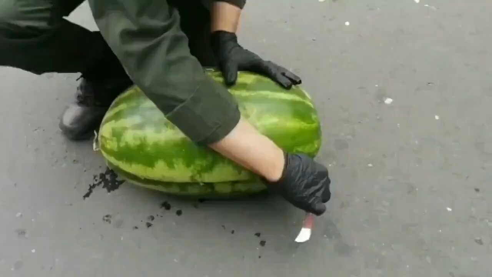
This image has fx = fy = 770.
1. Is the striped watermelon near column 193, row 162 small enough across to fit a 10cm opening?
no
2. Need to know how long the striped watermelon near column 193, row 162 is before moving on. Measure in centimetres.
44
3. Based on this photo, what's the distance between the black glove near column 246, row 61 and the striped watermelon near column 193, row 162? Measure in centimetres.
26
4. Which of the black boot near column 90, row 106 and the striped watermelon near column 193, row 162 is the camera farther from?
black boot
